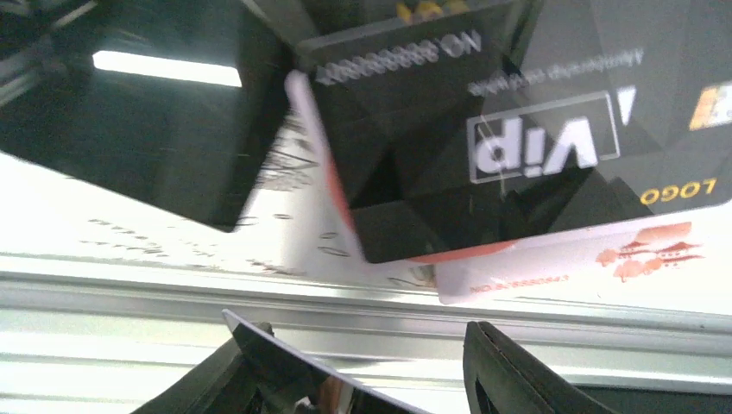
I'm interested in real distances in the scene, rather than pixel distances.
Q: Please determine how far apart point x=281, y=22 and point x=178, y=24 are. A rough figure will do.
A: 2 cm
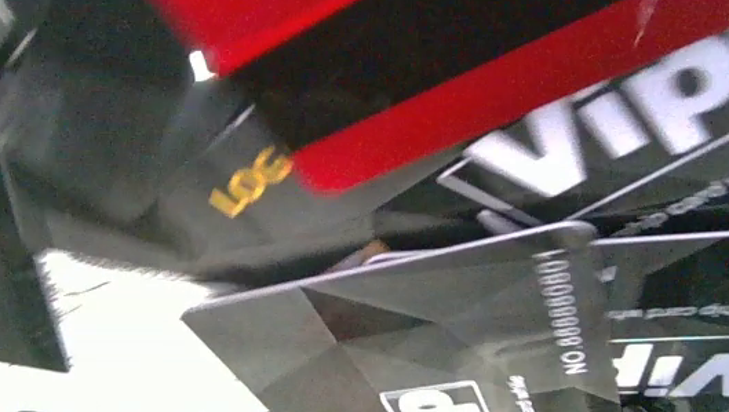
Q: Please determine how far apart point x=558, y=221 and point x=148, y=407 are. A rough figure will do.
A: 8 cm
